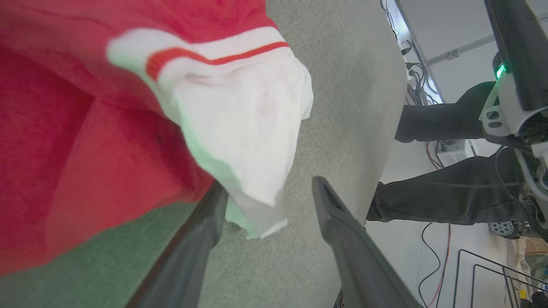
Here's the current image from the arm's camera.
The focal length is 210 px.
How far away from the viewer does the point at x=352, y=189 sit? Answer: 24.6 centimetres
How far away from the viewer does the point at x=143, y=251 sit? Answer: 10.8 centimetres
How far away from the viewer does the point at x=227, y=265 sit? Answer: 13.9 centimetres
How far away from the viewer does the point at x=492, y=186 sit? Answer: 47.5 centimetres
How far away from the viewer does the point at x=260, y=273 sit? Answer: 15.6 centimetres
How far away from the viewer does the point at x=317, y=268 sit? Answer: 19.6 centimetres
